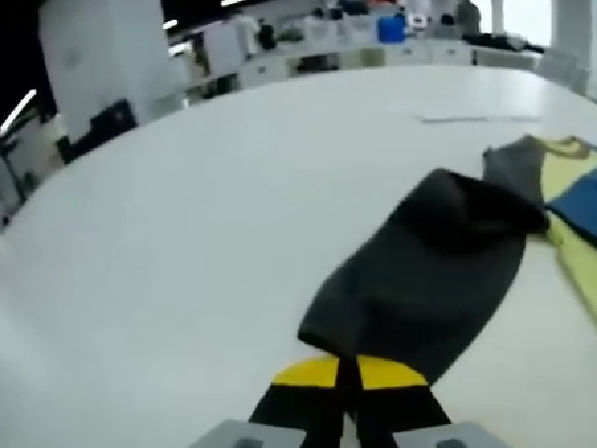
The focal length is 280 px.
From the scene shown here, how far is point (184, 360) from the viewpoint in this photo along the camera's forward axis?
16.4cm

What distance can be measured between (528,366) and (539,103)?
649mm

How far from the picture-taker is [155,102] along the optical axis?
221.8 cm

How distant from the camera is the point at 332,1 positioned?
461.3 cm

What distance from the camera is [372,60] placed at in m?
2.27

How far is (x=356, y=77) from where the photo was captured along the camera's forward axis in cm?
74.3

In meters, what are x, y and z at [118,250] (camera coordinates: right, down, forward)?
(-0.222, 0.028, 0.292)

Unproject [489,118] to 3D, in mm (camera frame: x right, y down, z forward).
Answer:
(311, -187, 371)

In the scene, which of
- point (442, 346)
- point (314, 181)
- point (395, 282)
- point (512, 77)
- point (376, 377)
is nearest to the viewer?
point (376, 377)

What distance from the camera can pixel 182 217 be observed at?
0.31 meters

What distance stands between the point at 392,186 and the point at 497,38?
2827mm

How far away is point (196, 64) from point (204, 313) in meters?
2.47

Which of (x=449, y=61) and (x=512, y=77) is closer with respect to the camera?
(x=512, y=77)

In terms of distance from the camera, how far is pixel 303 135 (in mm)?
415

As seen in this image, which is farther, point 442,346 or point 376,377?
point 442,346

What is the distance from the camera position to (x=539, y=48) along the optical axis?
2093mm

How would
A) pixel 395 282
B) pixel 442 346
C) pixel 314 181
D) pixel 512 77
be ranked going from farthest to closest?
pixel 512 77 → pixel 314 181 → pixel 395 282 → pixel 442 346

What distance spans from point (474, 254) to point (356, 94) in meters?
0.51

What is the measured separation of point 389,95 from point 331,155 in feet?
0.99

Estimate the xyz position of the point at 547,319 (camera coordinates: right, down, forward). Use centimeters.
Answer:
(15.2, 5.9, 11.6)

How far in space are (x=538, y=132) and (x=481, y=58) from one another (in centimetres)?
342.0

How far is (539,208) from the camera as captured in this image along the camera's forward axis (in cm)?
16.8
